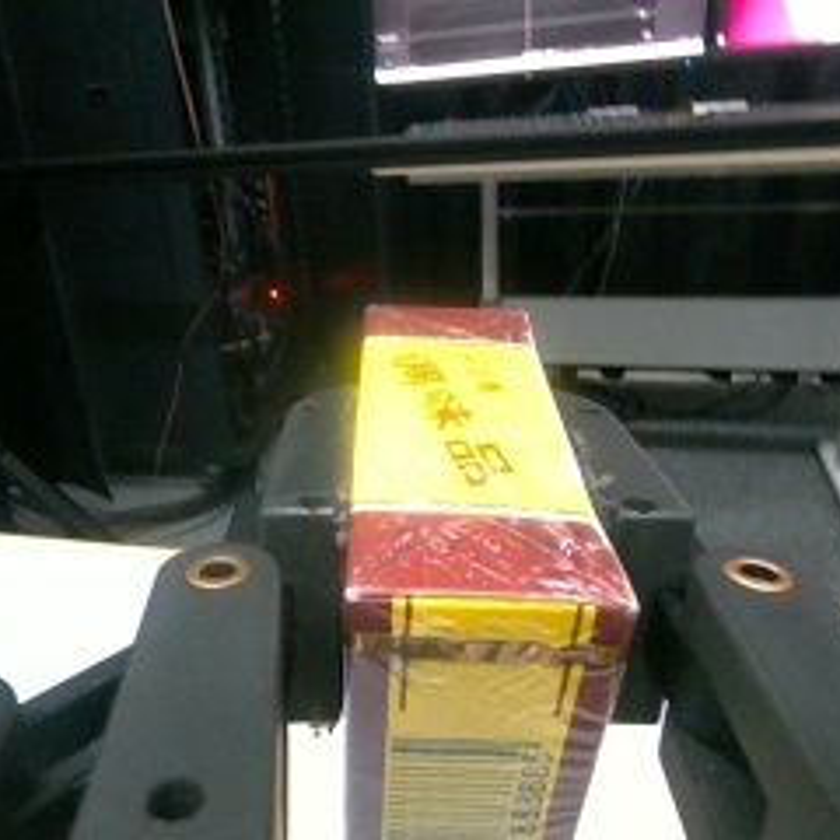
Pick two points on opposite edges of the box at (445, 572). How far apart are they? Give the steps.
True size: about 2.6 cm
Edges: (341, 572), (624, 572)
Apparent size = 624 - 341 = 283 px
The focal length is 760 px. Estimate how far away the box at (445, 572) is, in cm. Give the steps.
Depth = focal length * true size / apparent size = 760 * 2.6 / 283 = 7.0 cm
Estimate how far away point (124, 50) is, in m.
1.379
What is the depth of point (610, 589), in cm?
6.8
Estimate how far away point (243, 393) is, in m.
1.816
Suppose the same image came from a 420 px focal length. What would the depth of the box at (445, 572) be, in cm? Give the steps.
Depth = focal length * true size / apparent size = 420 * 2.6 / 283 = 3.9 cm
